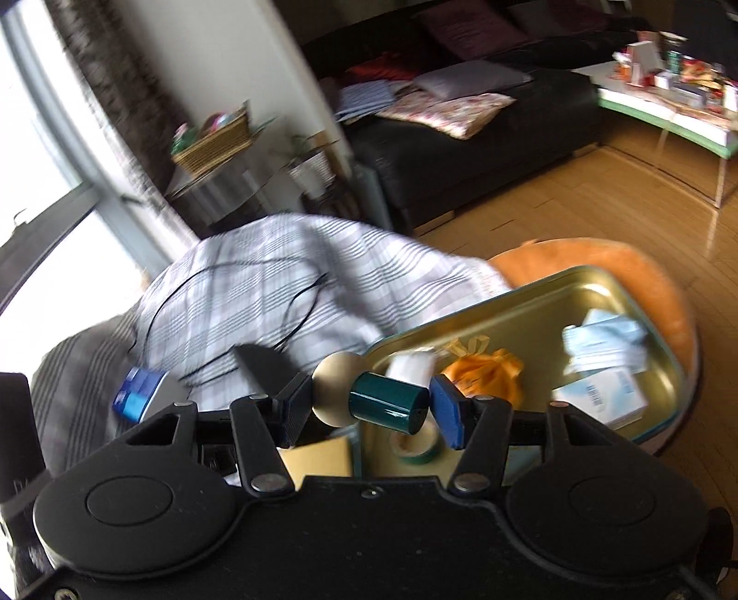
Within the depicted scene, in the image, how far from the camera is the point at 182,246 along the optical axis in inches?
40.44

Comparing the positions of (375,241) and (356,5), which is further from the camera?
(356,5)

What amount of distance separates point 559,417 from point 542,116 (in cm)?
124.5

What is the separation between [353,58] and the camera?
5.948 feet

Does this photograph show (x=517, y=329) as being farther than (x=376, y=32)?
No

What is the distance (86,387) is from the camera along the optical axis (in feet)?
1.495

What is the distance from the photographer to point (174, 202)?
88.4 cm

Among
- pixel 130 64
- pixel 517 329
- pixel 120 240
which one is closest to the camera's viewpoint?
pixel 517 329

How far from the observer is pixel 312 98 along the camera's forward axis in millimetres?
1095

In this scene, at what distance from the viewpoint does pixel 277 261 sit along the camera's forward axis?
0.648m

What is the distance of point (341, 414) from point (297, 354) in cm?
32.4

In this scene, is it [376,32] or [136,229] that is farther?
[376,32]

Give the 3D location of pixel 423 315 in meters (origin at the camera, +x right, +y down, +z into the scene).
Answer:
(0.067, 0.018, 0.455)

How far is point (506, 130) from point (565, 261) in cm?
81.7

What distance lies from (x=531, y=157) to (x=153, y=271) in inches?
63.60

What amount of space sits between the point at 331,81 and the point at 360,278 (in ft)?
4.687

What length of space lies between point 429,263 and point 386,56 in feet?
4.058

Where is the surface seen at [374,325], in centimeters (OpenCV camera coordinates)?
(0.3, 3.1, 44.7)

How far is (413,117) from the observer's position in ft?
3.353

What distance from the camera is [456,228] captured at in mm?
1140

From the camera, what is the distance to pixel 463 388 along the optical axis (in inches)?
10.77

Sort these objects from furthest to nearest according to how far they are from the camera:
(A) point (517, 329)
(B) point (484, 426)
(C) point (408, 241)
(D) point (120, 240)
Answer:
(D) point (120, 240) > (C) point (408, 241) > (A) point (517, 329) > (B) point (484, 426)

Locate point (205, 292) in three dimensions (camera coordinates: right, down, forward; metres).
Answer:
(-0.343, -0.019, 0.655)
